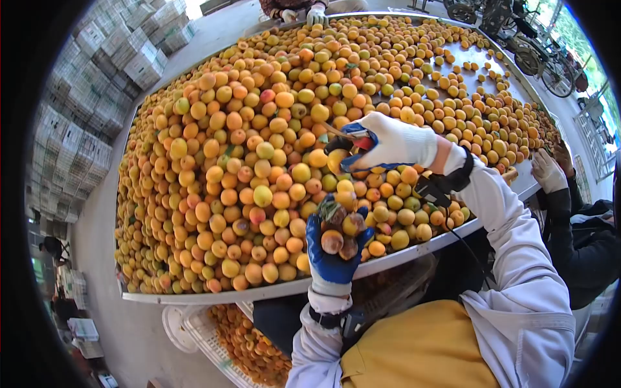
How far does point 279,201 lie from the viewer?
0.421 metres

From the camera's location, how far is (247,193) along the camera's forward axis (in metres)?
0.419

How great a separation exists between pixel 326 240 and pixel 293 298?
0.201m

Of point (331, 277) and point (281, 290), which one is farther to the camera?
point (281, 290)

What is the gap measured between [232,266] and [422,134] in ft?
1.467

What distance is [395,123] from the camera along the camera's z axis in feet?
0.795

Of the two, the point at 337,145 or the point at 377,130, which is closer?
the point at 377,130

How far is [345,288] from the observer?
323 mm

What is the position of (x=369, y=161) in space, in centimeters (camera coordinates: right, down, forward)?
(5.6, -4.5, 25.6)

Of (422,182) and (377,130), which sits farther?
(422,182)

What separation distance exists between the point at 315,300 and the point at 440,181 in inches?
11.28

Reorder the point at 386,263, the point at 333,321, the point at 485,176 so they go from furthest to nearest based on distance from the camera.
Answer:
the point at 386,263, the point at 333,321, the point at 485,176

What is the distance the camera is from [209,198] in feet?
1.407

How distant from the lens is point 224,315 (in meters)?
0.672

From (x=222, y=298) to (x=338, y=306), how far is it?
0.300m

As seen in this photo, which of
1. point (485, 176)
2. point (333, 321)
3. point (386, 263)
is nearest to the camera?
point (485, 176)

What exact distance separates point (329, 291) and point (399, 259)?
6.66 inches

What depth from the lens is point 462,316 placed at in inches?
8.13

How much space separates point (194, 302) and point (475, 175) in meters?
0.677

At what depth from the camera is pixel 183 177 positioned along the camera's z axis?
0.386 metres

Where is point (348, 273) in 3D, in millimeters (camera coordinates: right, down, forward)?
(37, 135, 325)

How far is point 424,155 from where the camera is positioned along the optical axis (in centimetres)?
24.5

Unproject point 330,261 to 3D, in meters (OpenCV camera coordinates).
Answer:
(0.006, 0.110, 0.319)
